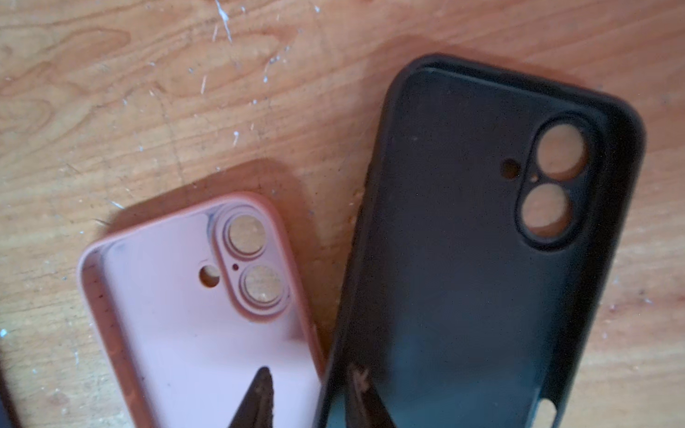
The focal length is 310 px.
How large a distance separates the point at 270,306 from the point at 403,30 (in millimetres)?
99

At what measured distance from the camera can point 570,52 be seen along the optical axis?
0.342 ft

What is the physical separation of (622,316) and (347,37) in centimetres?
12.7

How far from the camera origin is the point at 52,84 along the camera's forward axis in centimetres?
10.0

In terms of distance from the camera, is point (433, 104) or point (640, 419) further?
point (640, 419)

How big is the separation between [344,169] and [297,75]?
0.110ft

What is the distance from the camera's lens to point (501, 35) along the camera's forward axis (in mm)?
103

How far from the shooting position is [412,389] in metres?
0.112

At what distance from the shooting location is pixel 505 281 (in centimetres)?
10.9

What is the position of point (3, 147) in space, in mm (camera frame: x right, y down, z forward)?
(-126, -23, 102)

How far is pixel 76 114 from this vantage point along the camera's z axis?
0.332 ft

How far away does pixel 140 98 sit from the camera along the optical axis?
0.101 metres

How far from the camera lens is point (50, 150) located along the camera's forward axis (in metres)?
0.103

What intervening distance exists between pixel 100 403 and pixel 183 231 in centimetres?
7.8

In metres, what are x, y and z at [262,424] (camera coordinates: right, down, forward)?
(-0.020, 0.048, 0.077)

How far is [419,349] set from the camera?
11.0cm

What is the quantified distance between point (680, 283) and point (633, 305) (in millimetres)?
15

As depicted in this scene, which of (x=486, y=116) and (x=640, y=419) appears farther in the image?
(x=640, y=419)

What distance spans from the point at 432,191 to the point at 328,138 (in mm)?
37

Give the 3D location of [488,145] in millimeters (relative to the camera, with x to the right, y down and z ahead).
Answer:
(45, -20, 102)
